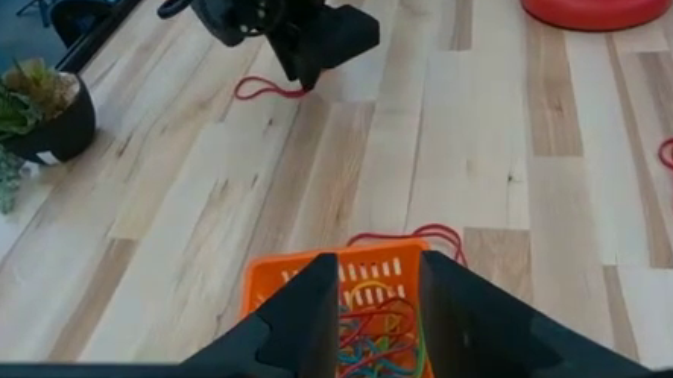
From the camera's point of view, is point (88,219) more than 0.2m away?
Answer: yep
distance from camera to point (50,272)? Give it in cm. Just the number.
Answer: 41.3
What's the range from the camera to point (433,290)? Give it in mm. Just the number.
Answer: 92
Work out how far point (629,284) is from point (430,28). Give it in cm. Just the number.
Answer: 34.9
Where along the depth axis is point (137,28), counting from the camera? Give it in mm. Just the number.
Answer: 686
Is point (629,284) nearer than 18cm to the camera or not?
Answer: nope
